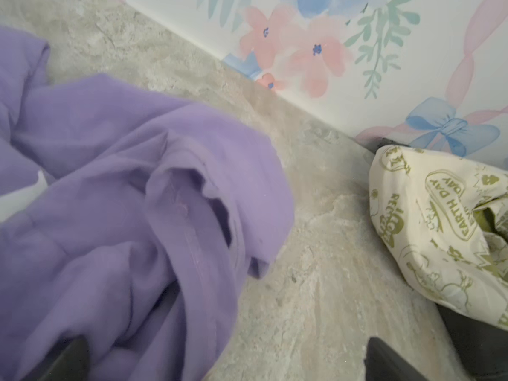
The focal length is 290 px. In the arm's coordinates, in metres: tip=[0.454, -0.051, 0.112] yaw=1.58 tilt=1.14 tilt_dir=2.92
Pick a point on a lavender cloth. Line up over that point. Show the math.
Lavender cloth: pixel (86, 192)
Going straight down, the gripper lands at: (191, 364)
Offset right in the image ≈ -0.054 m
Offset up in the image ≈ 0.069 m
Image right, in the arm's axes = (cos(yaw), sin(yaw)) = (cos(1.58), sin(1.58)) = (-0.009, 1.000)
Image up, in the arm's axes = (-sin(yaw), cos(yaw)) = (-1.000, -0.009)
Move = offset right * image right + offset up * image up = -0.054 * (-0.009, 1.000) + 0.069 * (-1.000, -0.009) = (-0.069, -0.055) m
New position = tip + move = (0.454, -0.051) + (-0.069, -0.055) = (0.385, -0.106) m
Length of the move = sqrt((-0.069)^2 + (-0.055)^2) = 0.088 m
Lined up to begin with (within 0.02 m)? 0.088 >= 0.02, so no
